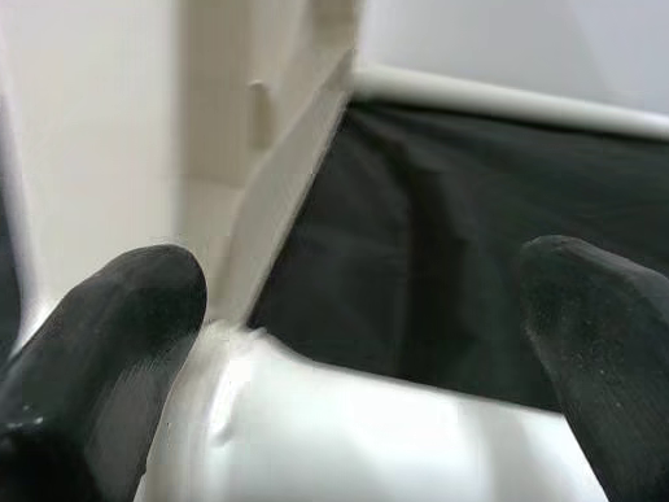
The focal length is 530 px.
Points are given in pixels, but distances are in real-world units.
The vector from pixel (x=158, y=123) to pixel (x=307, y=188) has a length of 22.0 cm.
From where the picture was taken, pixel (x=597, y=470) is about 7.9 cm away.
Measured in 3D, the distance from pixel (x=152, y=301) to pixel (x=597, y=470) is 7.0 cm.
Out of pixel (x=307, y=188) and pixel (x=571, y=262), closest to the camera is pixel (x=571, y=262).
In the comparison between pixel (x=166, y=107) and pixel (x=152, y=301), the closer to the camera is pixel (x=152, y=301).
In camera coordinates, pixel (x=83, y=284) has a depth of 7.4 cm.
Straight-line distance, pixel (x=571, y=262) to pixel (x=166, y=107): 7.9 cm.
